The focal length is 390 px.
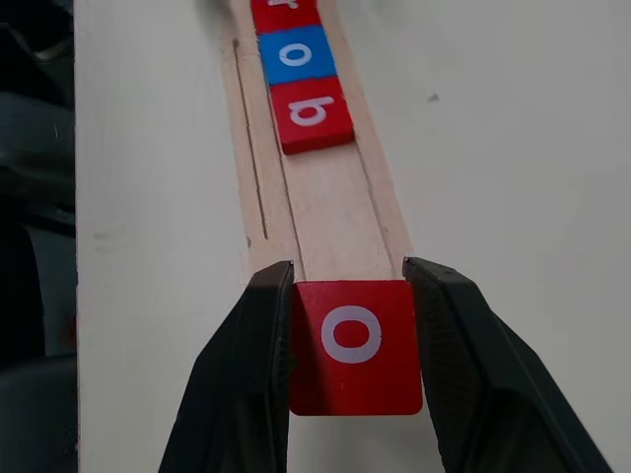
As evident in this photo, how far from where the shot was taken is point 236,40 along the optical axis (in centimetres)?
18.3

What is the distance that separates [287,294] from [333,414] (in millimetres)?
29

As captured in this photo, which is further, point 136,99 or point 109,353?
point 136,99

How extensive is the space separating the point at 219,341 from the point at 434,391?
0.046 meters

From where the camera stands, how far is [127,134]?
0.176 meters

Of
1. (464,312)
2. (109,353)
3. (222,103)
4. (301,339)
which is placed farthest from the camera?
(222,103)

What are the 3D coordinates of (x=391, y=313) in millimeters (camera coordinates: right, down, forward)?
(19, 18, 91)

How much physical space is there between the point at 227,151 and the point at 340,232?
6.3 cm

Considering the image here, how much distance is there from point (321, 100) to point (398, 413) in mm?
126

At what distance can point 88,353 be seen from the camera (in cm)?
14.5

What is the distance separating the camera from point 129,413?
137 mm

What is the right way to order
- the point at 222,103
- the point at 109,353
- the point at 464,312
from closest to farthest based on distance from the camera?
the point at 464,312
the point at 109,353
the point at 222,103

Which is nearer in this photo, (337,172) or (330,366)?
(330,366)

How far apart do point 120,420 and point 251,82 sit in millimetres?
146

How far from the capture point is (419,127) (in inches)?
6.79

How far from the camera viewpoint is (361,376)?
0.287ft

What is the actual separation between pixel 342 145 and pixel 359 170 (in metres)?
0.014

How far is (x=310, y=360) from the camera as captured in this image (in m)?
0.090

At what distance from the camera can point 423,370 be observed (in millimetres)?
87

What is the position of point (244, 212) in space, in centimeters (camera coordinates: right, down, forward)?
(-2.7, -1.0, 15.9)

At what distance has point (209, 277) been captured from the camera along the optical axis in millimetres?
152

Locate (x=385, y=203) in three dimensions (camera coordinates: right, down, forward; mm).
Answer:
(30, -13, 155)
